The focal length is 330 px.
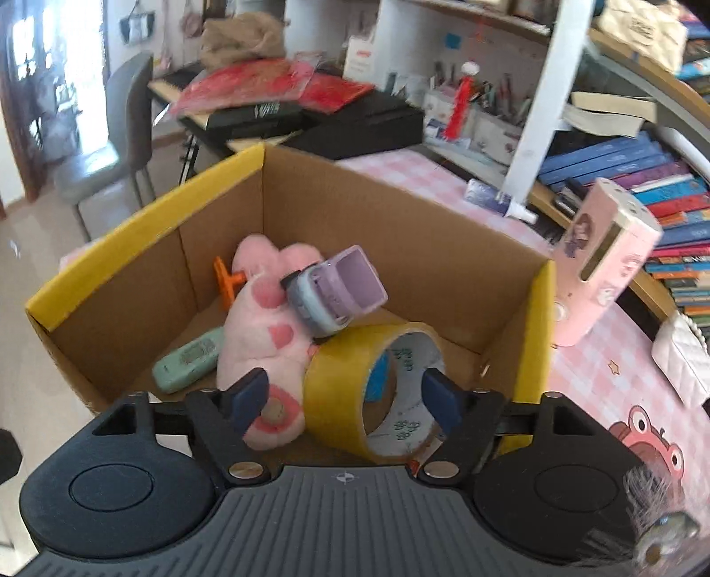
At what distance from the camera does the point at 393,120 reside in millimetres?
518

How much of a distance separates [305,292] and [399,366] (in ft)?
0.299

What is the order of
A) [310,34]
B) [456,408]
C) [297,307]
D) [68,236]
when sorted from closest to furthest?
[456,408]
[297,307]
[310,34]
[68,236]

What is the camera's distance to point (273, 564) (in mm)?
34

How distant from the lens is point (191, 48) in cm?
163.3

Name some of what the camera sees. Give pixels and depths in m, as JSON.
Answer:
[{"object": "mint-green remote", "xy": [189, 360], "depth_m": 0.215}, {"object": "pink plush toy", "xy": [266, 337], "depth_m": 0.177}, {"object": "pink cartoon-printed box", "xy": [604, 262], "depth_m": 0.213}, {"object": "purple-grey toy car", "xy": [333, 293], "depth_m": 0.180}, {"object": "pink checked tablecloth", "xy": [599, 369], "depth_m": 0.277}]

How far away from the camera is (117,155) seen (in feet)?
3.472

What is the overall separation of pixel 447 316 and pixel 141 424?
23.4 cm

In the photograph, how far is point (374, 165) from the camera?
49.2 cm

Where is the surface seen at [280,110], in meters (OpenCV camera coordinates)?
(-0.103, -0.299, 0.469)

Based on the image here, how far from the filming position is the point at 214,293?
266mm

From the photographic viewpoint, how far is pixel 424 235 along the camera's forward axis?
22.5 cm

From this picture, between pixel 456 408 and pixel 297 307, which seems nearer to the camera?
pixel 456 408

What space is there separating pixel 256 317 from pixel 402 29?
0.735 m

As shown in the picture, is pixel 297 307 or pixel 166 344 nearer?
pixel 297 307

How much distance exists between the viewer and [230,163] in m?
0.216

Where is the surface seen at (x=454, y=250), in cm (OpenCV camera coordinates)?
(7.6, -3.1, 22.0)

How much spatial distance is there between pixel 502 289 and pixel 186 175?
4.086 ft
